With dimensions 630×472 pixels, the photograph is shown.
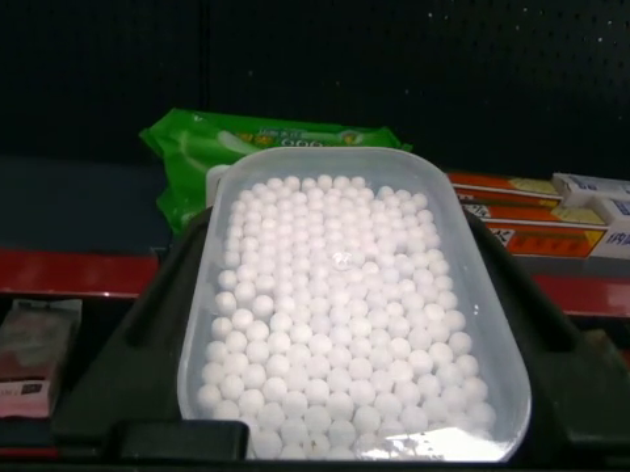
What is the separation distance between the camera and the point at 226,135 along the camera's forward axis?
0.339m

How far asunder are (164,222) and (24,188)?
0.494 feet

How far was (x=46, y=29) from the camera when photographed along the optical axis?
52.9 cm

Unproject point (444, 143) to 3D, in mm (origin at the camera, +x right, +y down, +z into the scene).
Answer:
(198, -144, 684)

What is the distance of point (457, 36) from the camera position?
0.588 m

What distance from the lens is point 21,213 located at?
39.2 cm

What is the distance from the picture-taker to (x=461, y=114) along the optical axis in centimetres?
65.9

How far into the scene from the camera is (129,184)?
45.1cm

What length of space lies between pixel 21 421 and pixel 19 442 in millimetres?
31

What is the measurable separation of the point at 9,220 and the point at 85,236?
7.3 cm

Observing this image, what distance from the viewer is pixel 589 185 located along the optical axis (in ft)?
1.616

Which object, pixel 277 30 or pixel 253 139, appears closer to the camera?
pixel 253 139

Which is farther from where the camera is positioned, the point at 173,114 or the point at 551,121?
the point at 551,121

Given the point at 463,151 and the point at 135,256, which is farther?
the point at 463,151

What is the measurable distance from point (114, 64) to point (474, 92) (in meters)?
0.503

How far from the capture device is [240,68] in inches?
23.01

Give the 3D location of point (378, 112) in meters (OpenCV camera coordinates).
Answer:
(0.090, -0.182, 0.642)
